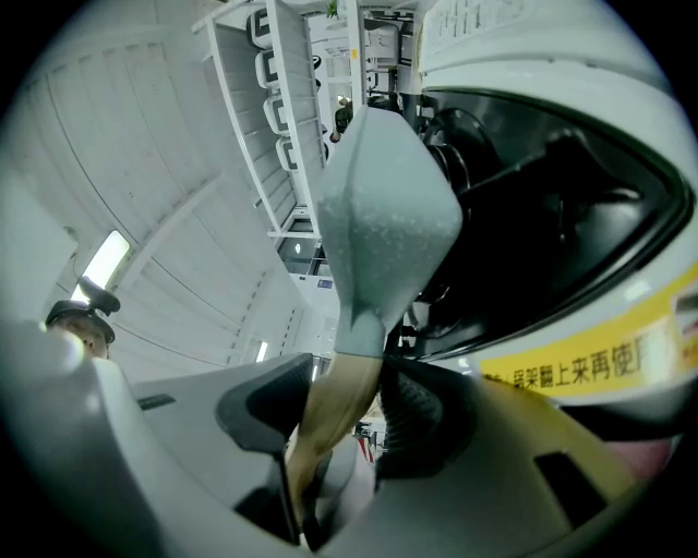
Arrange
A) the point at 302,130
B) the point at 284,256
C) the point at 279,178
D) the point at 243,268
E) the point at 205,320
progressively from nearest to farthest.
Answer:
1. the point at 302,130
2. the point at 279,178
3. the point at 205,320
4. the point at 243,268
5. the point at 284,256

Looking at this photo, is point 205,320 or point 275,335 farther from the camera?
point 275,335

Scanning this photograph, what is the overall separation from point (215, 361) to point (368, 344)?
2.752 metres

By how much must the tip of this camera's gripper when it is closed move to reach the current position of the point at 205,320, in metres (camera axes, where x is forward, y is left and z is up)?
(1.566, 1.781, -0.511)

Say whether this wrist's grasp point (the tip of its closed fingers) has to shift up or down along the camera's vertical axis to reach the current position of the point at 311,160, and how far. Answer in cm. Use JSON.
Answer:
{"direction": "up", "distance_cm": 100.5}

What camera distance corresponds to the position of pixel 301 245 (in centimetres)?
515.1

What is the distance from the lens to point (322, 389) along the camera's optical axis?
0.073m

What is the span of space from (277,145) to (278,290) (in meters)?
2.860

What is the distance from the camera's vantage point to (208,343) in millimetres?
1702

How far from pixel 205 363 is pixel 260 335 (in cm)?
122.7

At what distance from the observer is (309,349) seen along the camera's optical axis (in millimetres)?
3866

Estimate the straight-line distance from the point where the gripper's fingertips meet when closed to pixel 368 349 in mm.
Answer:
37

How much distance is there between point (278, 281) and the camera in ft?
10.945

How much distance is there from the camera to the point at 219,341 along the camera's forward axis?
1.891 metres

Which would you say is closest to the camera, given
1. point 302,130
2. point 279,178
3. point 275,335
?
point 302,130

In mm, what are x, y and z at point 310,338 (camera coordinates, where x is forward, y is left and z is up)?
(3972, 941, -1567)

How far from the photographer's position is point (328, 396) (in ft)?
0.234

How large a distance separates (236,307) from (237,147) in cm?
236.0

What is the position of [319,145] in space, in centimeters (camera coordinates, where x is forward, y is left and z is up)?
(128.7, 26.5, 121.1)

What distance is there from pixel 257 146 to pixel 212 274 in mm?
1610

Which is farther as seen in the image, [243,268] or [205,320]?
[243,268]

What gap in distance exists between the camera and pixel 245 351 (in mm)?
2246

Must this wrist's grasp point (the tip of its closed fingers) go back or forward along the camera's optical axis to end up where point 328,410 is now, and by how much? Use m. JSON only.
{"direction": "back", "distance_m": 0.038}

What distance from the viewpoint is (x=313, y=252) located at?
4967 mm

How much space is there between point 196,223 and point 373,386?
2.310 meters

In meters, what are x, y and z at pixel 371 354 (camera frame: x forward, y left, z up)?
(0.078, -0.012, -0.039)

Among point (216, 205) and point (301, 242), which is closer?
point (216, 205)
